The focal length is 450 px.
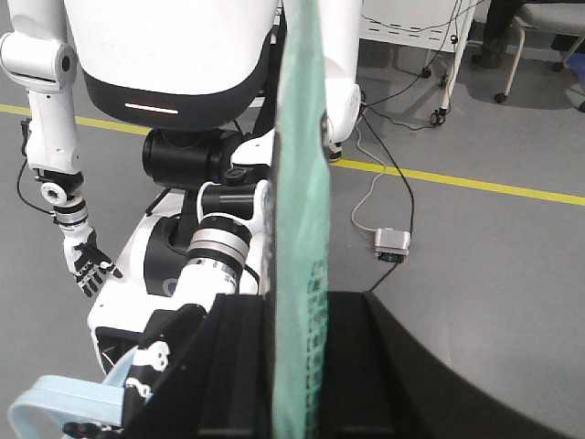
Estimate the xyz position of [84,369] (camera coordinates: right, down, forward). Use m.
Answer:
(-0.547, 0.432, 1.194)

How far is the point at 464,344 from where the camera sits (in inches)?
53.78

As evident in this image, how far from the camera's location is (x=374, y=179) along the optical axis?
195.0 centimetres

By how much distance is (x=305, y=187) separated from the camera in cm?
8.2

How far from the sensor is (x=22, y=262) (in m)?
1.443

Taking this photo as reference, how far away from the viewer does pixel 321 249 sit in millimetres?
84

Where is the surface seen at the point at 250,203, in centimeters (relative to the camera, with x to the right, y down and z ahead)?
(-4.9, -0.2, 52.7)

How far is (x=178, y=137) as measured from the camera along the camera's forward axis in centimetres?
77.9

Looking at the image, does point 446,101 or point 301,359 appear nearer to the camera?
point 301,359

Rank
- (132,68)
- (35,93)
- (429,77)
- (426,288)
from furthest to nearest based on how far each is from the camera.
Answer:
(429,77), (426,288), (35,93), (132,68)

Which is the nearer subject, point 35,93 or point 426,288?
point 35,93

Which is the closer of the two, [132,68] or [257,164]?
[257,164]

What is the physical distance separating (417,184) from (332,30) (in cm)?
144.3

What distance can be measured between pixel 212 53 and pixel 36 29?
0.327 m

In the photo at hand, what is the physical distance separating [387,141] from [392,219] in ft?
1.859

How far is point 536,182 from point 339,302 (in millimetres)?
2194

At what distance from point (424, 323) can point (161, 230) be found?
87.2 cm

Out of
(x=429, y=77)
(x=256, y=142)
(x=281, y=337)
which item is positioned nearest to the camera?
(x=281, y=337)

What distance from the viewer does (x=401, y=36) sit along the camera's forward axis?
216.6 cm

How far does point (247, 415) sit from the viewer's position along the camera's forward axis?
7.4 centimetres

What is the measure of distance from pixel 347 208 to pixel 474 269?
0.510 metres

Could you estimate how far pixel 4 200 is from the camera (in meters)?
1.645

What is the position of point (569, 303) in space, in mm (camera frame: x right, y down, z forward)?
(915, 323, 1509)
